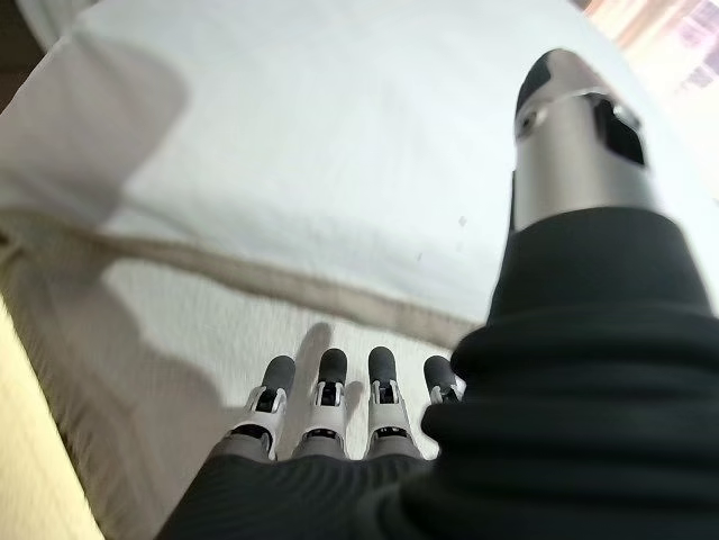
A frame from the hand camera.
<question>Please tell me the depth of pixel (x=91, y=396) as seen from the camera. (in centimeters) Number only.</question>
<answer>30.2</answer>
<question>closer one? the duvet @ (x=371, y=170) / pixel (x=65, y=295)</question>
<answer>duvet @ (x=371, y=170)</answer>
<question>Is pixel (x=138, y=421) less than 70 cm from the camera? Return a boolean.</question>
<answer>true</answer>
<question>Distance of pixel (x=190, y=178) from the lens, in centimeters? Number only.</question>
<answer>25.4</answer>
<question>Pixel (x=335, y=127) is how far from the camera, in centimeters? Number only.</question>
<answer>28.6</answer>
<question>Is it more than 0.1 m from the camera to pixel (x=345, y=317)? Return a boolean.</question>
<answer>true</answer>
